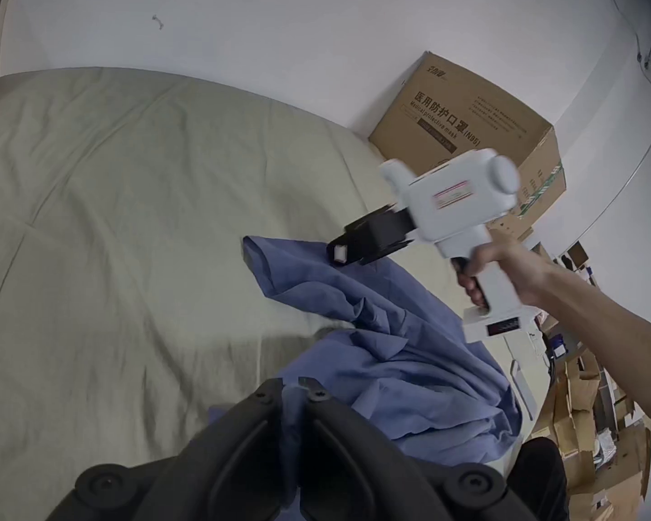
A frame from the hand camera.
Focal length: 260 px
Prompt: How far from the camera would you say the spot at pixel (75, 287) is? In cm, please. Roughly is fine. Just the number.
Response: 15

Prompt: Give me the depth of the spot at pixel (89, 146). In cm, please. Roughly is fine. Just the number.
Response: 24

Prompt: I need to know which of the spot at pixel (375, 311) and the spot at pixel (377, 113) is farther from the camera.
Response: spot at pixel (377, 113)

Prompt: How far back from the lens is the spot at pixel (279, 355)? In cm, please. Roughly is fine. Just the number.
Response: 22

